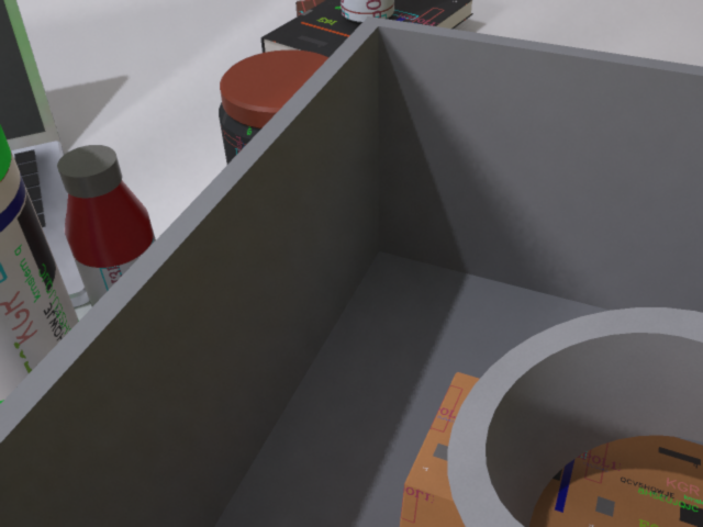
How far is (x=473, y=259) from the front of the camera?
0.492m

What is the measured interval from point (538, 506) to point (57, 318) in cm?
26.9

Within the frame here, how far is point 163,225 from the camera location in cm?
55.6

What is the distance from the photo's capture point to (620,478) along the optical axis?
26.2 centimetres

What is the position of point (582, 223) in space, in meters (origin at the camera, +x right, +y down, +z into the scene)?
(0.138, -0.024, 0.440)

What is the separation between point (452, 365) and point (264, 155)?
7.53 inches

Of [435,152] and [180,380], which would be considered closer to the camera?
[180,380]

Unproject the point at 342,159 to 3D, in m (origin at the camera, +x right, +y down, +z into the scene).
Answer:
(-0.005, -0.058, 0.410)

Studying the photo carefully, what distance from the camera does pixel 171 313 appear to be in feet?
0.922

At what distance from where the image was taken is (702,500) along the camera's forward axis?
25.5 cm

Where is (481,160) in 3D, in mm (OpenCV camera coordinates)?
(78, -61, 440)

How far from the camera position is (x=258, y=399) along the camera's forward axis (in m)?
0.382

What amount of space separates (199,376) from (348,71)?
6.99 inches

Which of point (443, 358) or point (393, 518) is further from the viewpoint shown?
point (443, 358)

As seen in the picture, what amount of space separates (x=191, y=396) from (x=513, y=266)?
249 millimetres

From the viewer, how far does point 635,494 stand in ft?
0.839

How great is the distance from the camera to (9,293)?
1.167 ft

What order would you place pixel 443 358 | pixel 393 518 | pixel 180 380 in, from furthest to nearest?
1. pixel 443 358
2. pixel 393 518
3. pixel 180 380

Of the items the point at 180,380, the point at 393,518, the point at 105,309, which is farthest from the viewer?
the point at 393,518

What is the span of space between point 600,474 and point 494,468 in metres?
0.068

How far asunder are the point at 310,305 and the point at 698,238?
22.3 centimetres

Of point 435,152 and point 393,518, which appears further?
point 435,152

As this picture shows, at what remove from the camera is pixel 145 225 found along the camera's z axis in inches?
15.97
